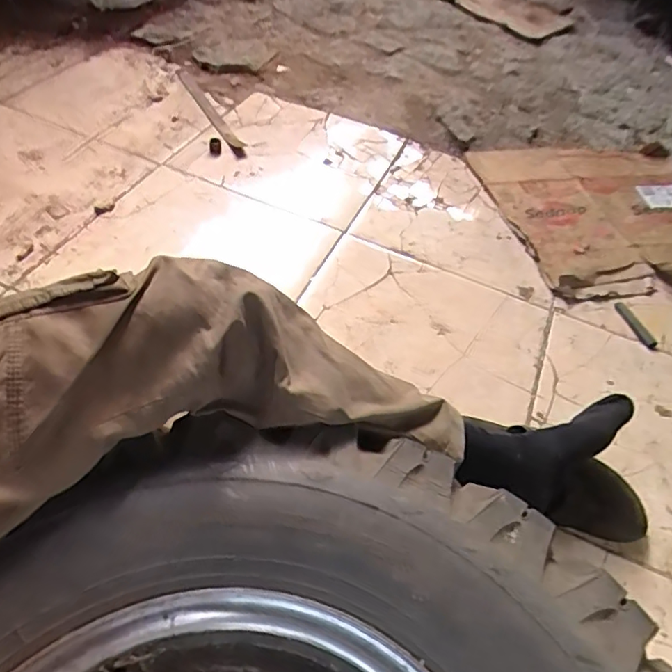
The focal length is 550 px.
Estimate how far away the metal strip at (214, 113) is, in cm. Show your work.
Opposite edges: (178, 71), (243, 153)
Physical size ≈ 21.8 cm
Apparent size = √((243 - 178)² + (153 - 71)²) = 105 px
Distance = focal length × physical size / apparent size = 550 × 21.8 / 105 = 114.2 cm
